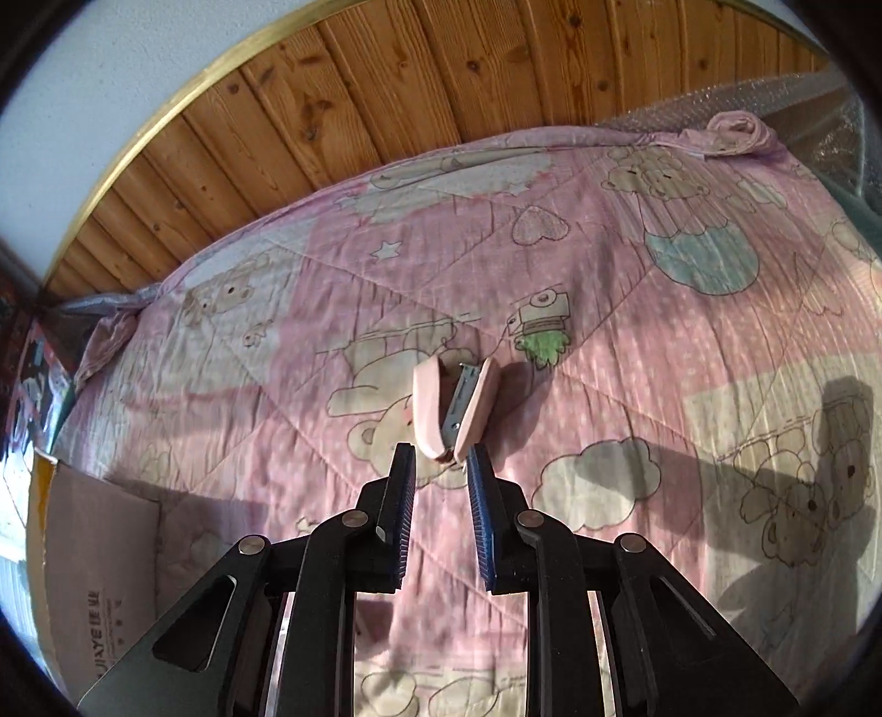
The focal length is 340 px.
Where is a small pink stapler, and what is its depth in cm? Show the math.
Location: (455, 408)
Endpoints: (412, 406), (490, 411)
Span in the image = √((490 − 412)² + (411 − 406)²) = 78 px
Real span ≈ 4.1 cm
Depth = focal length × real span / span in the image = 340 × 4.1 / 78 = 17.9 cm
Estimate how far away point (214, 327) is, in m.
0.318
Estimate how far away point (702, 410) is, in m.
0.146
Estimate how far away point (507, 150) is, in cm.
30.2
